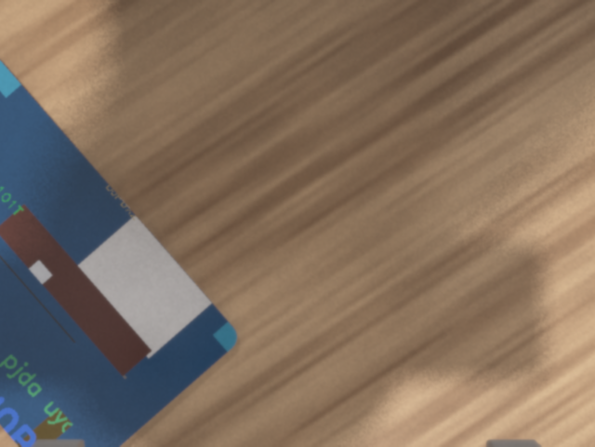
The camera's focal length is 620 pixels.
| pixel 589,316 z distance from camera | 6 inches |
| depth to pixel 60,8 | 5 inches |
| pixel 98,315 depth | 5 inches |
| Distance (the card at 33,269, pixel 60,8) | 2 inches |
| measured depth of the card at 33,269 | 5 inches |
| camera depth of pixel 44,302 | 5 inches |
| estimated depth of pixel 456,157 | 6 inches |
